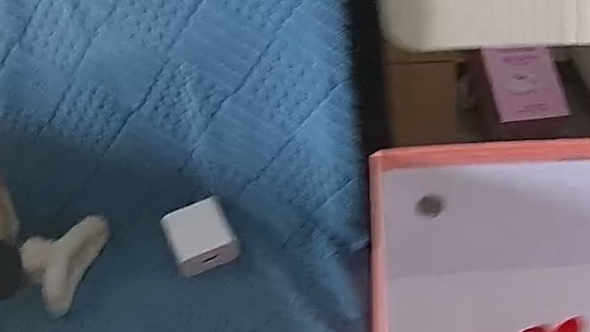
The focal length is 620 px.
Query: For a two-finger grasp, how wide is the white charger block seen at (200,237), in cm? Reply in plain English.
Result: Edge to edge, the white charger block seen at (200,237) spans 5.3cm.
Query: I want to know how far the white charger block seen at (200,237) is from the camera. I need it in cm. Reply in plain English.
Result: The z-distance from the camera to the white charger block seen at (200,237) is 52.4cm.
